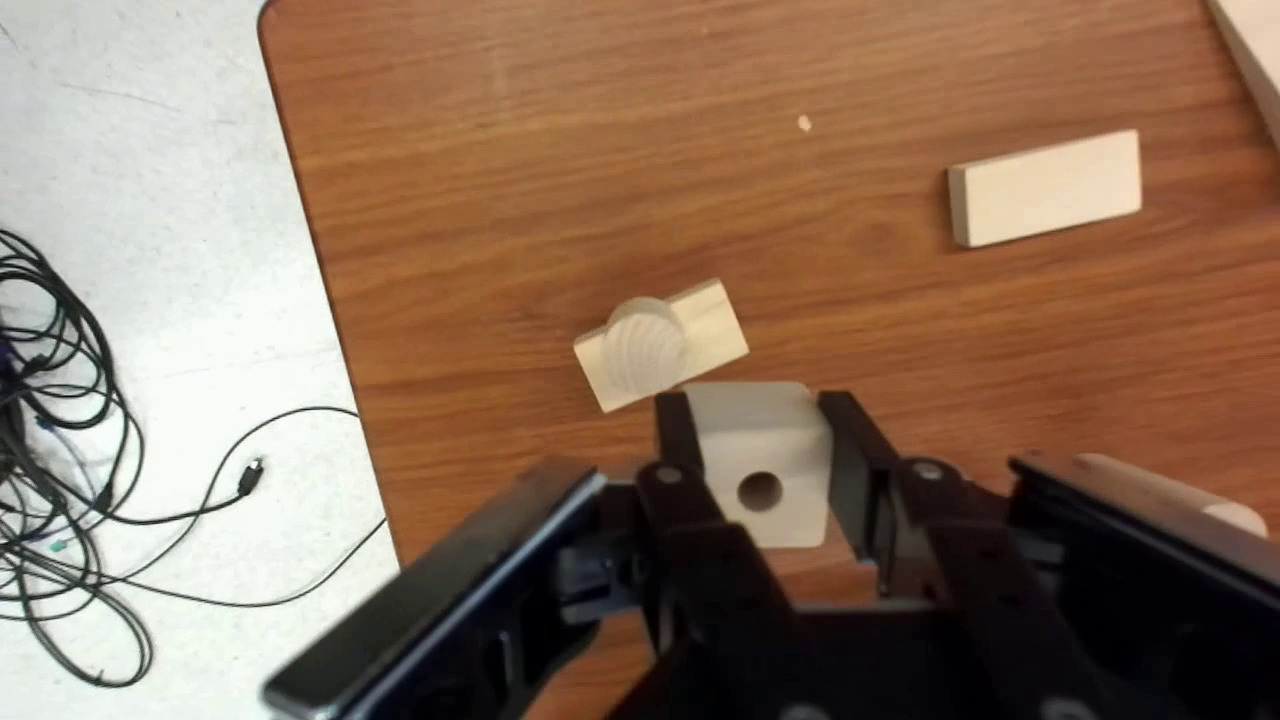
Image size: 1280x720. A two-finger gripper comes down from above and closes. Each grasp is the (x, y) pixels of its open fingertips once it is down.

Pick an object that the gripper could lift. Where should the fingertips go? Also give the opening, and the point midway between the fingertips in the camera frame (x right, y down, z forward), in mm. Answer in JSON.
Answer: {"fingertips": [[1025, 116], [1040, 257]], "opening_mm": 50, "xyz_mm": [139, -61, 261]}

